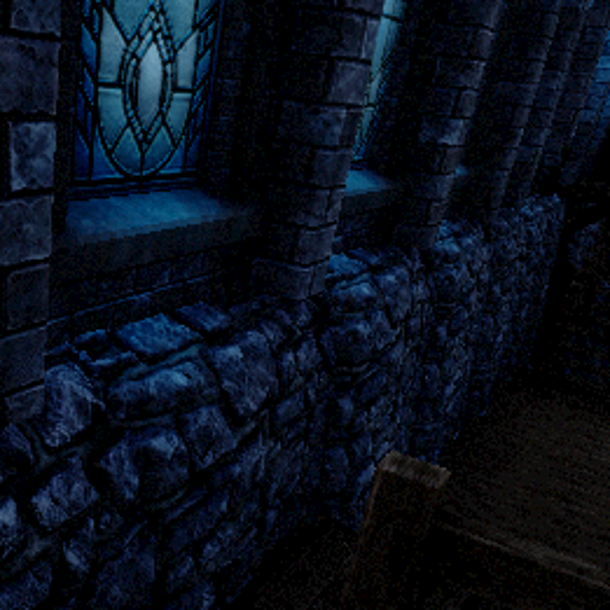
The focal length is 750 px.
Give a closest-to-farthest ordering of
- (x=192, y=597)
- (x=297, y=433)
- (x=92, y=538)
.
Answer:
(x=92, y=538), (x=192, y=597), (x=297, y=433)

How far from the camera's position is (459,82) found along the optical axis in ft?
25.2

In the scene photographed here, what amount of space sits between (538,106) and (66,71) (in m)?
10.2

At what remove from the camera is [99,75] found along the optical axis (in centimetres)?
358

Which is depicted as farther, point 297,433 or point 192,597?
point 297,433

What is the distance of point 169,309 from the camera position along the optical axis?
4.53 m

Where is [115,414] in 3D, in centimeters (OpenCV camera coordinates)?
(-93, 54, 357)

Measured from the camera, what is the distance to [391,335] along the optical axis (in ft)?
22.8

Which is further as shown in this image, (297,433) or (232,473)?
(297,433)

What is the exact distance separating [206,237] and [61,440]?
5.49 ft

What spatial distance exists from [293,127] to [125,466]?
2.60 m

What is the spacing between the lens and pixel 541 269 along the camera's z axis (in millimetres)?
15587

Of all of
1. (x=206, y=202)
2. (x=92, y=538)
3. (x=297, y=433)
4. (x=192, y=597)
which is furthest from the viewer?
(x=297, y=433)

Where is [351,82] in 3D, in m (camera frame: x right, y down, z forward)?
(0.22, -1.28, 5.06)

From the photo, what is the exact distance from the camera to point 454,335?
963cm

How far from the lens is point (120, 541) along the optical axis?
329 cm

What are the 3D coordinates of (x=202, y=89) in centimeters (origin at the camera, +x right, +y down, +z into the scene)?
(-61, -115, 444)

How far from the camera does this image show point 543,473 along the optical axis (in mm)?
10531

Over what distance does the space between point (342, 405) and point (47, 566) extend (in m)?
3.74

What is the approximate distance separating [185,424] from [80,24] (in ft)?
6.33

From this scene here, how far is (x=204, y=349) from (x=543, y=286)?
12.7 m

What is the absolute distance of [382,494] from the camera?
2003 mm
